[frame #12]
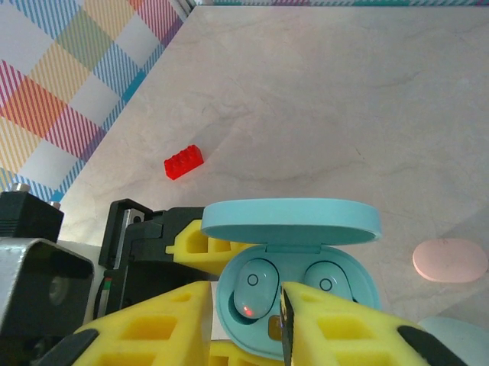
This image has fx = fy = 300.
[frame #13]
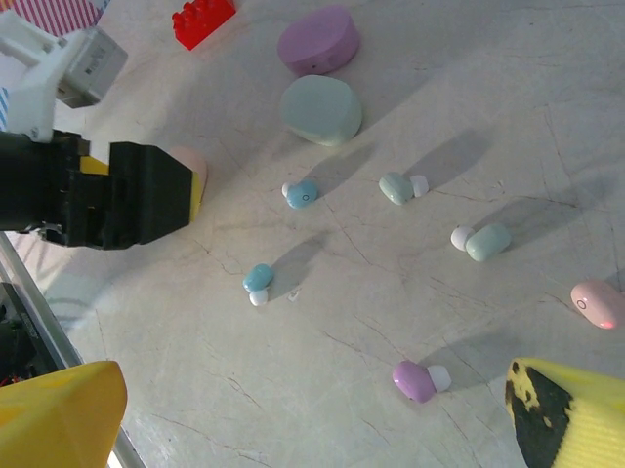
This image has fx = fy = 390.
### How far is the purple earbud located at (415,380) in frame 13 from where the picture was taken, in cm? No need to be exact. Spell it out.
Nineteen centimetres.

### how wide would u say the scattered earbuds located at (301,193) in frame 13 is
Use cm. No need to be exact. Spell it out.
Two centimetres.

